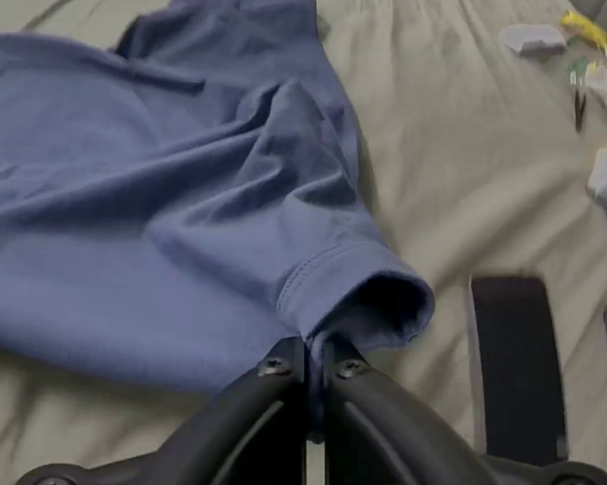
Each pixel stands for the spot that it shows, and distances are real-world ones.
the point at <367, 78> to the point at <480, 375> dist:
28.0 cm.
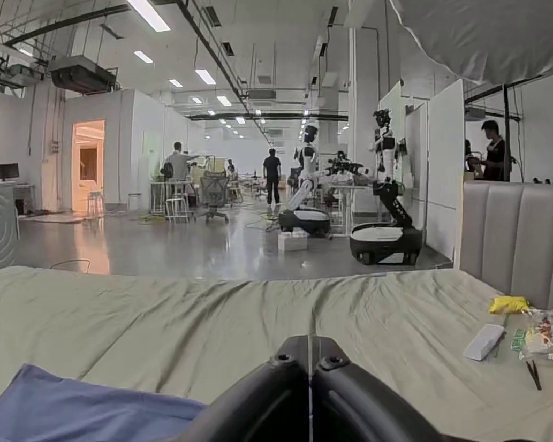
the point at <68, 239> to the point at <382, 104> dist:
539.6 cm.
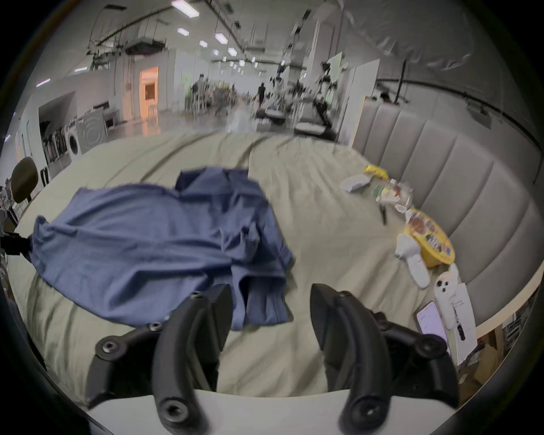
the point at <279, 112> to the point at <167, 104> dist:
492.7 cm.
